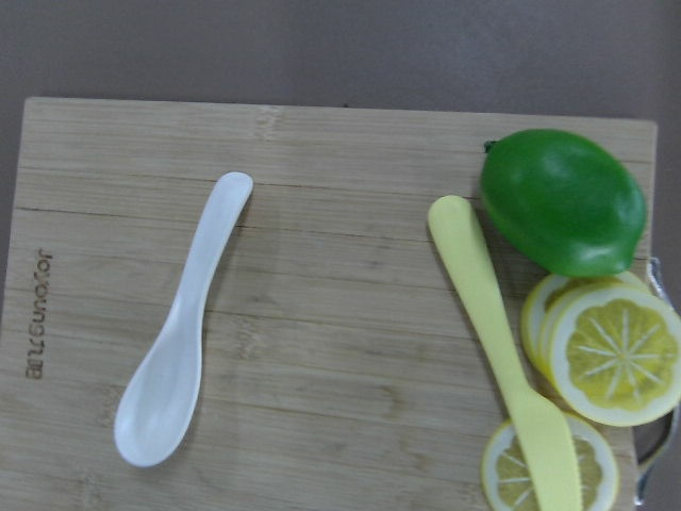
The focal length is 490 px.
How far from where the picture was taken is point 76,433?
269mm

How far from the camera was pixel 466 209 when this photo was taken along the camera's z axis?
0.768ft

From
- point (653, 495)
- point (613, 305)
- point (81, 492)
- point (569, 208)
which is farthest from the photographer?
point (81, 492)

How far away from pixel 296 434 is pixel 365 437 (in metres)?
0.035

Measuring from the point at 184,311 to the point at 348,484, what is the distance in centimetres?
11.9

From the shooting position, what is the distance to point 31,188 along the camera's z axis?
0.919ft

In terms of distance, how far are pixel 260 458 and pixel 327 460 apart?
35 millimetres

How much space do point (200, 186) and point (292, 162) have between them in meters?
0.052

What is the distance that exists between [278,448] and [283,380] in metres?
0.034

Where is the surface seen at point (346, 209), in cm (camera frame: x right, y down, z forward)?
(0.2, -2.3, 25.2)

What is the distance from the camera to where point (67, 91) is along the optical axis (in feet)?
0.968

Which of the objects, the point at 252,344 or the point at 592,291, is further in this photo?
the point at 252,344

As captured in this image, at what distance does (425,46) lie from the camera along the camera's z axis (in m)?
0.254

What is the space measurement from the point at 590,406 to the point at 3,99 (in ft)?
1.186

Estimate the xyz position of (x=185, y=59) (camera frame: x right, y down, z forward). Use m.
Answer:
(-0.090, -0.113, 0.285)

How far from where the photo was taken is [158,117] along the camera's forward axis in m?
0.271

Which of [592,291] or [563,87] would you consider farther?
[563,87]

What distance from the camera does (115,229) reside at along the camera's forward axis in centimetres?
27.1

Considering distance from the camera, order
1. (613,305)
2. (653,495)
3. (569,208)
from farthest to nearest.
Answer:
(653,495), (613,305), (569,208)

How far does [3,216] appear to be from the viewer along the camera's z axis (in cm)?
29.5

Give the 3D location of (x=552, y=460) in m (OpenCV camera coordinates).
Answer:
(0.091, 0.089, 0.212)

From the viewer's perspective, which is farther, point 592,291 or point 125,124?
point 125,124

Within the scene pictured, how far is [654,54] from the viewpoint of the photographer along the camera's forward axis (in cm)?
23.5
